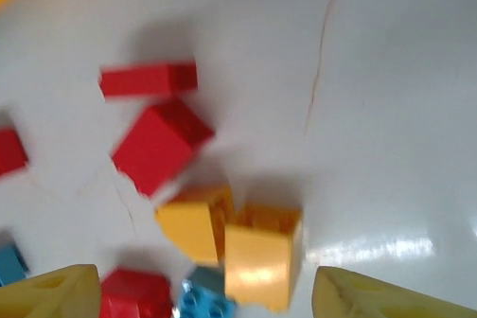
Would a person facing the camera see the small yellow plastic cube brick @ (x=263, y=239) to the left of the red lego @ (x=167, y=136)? yes
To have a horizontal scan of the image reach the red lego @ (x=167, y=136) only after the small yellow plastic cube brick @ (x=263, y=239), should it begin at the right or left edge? right
